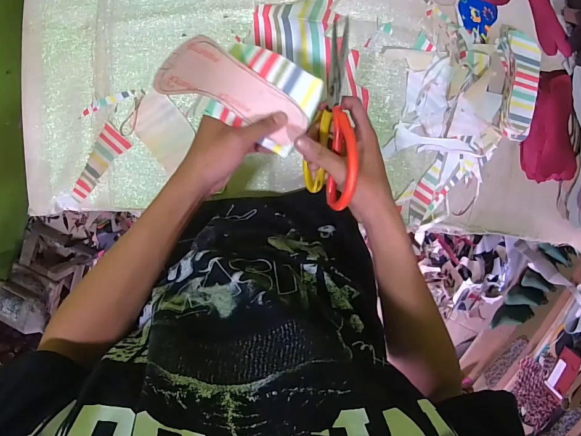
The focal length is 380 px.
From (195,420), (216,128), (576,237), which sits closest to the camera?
(195,420)

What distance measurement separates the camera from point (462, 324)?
155.7cm

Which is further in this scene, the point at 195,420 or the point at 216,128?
the point at 216,128

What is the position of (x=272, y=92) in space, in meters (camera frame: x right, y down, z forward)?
(-0.017, -0.133, 0.389)

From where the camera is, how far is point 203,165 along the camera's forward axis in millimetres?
374

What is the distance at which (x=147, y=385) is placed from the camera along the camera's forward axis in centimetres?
21.3

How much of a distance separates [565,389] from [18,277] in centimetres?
173.8

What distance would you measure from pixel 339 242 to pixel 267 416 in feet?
0.920

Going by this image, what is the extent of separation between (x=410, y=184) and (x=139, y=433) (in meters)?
0.547

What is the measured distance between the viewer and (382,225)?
0.400 meters

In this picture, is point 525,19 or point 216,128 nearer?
point 216,128

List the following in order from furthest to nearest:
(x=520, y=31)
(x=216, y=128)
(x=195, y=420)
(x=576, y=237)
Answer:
(x=576, y=237), (x=520, y=31), (x=216, y=128), (x=195, y=420)

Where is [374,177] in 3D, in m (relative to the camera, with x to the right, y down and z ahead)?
(0.089, -0.042, 0.395)

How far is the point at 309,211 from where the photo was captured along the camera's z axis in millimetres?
518

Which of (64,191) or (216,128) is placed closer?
(216,128)

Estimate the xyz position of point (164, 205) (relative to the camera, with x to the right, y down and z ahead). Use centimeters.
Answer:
(-12.5, -1.3, 36.6)

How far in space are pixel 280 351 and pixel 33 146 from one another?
55.3cm

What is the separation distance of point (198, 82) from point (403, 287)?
306 millimetres

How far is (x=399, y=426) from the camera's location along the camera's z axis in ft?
0.740

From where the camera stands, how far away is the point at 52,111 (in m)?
0.519

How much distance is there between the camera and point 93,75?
0.518 meters

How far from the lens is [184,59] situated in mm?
344

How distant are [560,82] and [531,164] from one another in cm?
17.8
